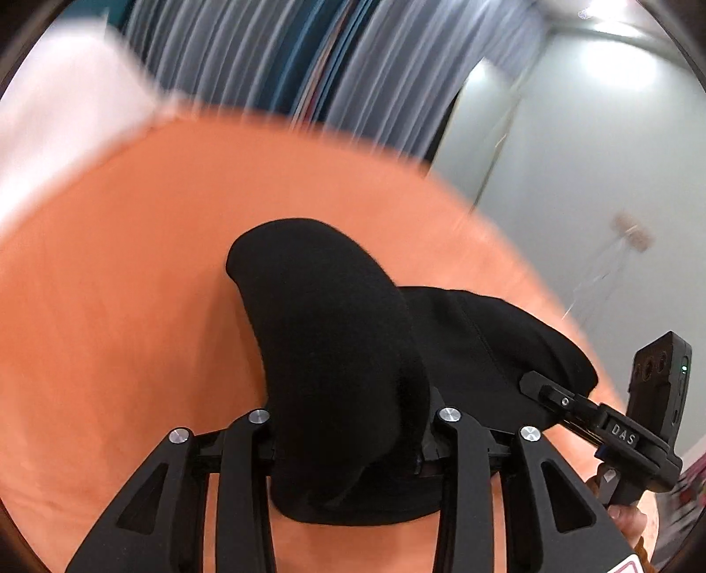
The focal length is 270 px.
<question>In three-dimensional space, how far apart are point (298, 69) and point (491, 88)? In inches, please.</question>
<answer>They're about 67.3 inches apart.</answer>
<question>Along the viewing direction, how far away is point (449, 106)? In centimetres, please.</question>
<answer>I'd estimate 145.6 centimetres.</answer>
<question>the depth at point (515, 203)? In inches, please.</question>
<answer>61.1 inches.</answer>
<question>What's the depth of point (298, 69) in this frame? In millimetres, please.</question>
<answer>Approximately 1147 millimetres.</answer>
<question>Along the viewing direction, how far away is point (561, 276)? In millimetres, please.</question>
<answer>That's 1209 millimetres.</answer>
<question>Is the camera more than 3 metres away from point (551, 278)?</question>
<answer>no</answer>
